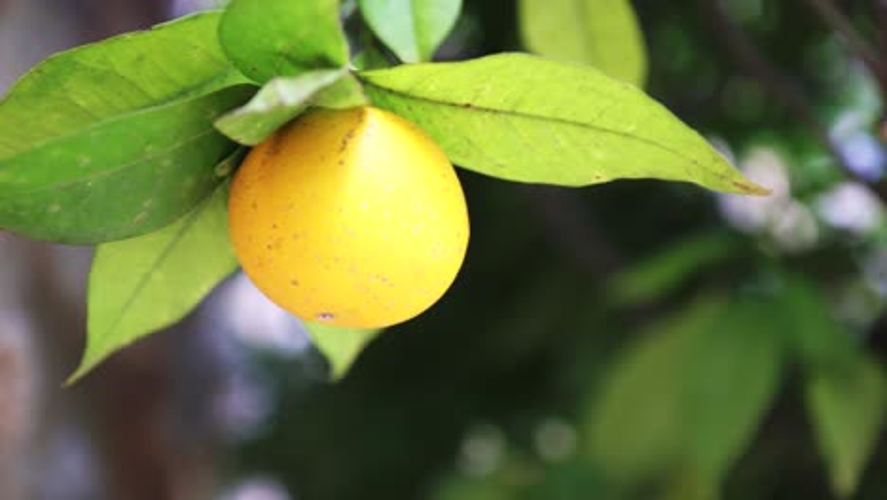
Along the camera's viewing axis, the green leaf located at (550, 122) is 47.5 centimeters out.
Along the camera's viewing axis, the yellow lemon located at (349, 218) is 45.2 centimeters out.
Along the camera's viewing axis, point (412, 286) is 46.3 centimeters out.
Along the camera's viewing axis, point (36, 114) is 46.2 centimeters out.
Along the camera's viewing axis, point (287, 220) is 45.5 centimeters out.
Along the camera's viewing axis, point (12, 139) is 46.3 centimeters out.
